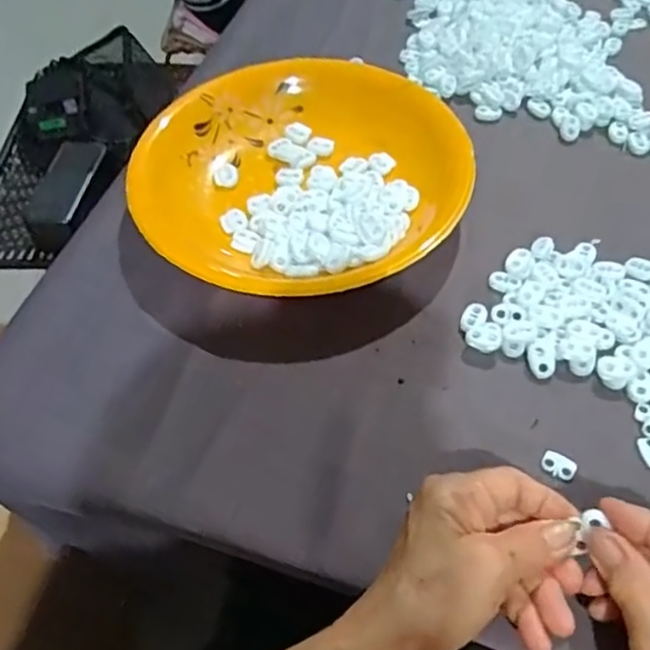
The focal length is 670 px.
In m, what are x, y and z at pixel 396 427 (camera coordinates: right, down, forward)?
(0.043, 0.062, 0.402)

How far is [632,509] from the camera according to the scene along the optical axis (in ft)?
1.02

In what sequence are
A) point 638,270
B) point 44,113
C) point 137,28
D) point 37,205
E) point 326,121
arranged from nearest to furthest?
1. point 638,270
2. point 326,121
3. point 37,205
4. point 44,113
5. point 137,28

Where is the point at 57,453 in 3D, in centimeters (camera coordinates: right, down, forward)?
(-15.7, 7.6, 39.3)

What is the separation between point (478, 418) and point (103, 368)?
234 mm

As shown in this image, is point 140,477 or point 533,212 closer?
point 140,477

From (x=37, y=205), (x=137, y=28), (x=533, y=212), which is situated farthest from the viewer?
(x=137, y=28)

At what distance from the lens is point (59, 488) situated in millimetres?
384

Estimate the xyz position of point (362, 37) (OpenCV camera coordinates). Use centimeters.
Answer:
(3.7, -27.7, 64.7)

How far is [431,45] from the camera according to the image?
2.010 ft

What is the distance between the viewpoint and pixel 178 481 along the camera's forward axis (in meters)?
0.39

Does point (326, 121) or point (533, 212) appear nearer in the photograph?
point (533, 212)

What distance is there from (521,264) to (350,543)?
22.1cm

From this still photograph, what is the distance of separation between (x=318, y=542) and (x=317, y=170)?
0.29 meters

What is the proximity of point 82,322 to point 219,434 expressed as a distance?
0.12 meters

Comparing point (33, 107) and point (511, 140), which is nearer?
point (511, 140)

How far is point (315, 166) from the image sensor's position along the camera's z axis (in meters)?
0.53

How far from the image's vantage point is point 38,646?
0.59 metres

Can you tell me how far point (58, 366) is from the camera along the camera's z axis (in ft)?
1.37

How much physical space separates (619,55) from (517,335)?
0.34 m

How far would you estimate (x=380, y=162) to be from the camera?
525 mm

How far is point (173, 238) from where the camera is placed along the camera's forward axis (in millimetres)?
469
